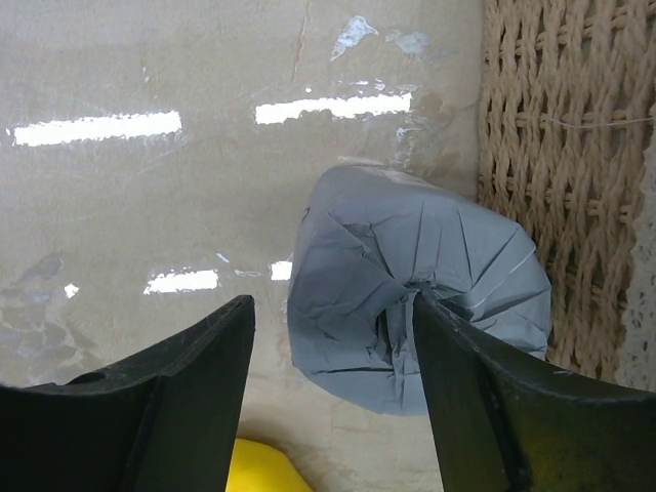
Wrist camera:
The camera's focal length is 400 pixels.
Pick the farther one: the basket @ (x=543, y=123) or the grey paper towel roll @ (x=461, y=278).
basket
What is the distance between the camera and the surface at (x=492, y=95)? Answer in millimetres. Leave out the unit.
233
Find the difference in distance from the camera, the surface at (x=452, y=30) versus the surface at (x=378, y=178). Answer in millimetres. Leave out the unit.
48
